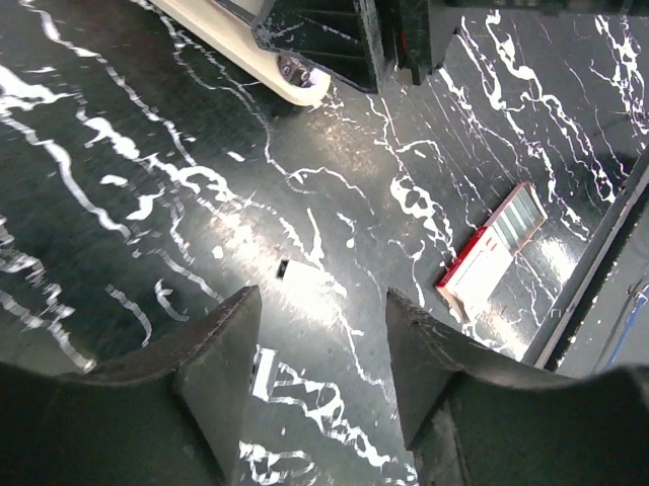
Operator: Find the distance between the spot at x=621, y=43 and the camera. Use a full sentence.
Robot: The camera is separated from the spot at x=621, y=43 by 41.5 cm.
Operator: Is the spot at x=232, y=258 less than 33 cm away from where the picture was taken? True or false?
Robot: true
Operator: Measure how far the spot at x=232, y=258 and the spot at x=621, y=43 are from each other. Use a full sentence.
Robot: The segment joining the spot at x=232, y=258 and the spot at x=621, y=43 has a length of 46.6 cm.
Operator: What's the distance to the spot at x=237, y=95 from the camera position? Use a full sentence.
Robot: The range from the camera to the spot at x=237, y=95 is 24.2 cm.
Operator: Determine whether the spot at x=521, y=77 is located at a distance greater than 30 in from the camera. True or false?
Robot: false
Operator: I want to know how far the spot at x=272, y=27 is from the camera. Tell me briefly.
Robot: The spot at x=272, y=27 is at a depth of 18.6 cm.
